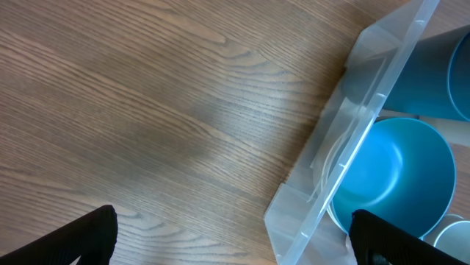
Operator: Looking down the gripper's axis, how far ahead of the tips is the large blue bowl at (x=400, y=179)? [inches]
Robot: 9 in
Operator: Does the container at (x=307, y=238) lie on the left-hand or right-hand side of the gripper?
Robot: right
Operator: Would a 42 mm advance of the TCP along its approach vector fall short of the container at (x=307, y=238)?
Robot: yes
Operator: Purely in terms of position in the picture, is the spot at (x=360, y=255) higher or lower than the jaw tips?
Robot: lower
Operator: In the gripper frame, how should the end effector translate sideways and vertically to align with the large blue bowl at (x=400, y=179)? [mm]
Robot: right 249 mm / down 148 mm
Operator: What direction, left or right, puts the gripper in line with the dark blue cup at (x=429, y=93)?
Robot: right
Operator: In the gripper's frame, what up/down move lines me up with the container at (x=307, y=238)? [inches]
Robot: down 5 in
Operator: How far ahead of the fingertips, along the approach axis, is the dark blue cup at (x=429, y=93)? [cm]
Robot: 14 cm
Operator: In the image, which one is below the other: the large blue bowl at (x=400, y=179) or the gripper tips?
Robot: the gripper tips
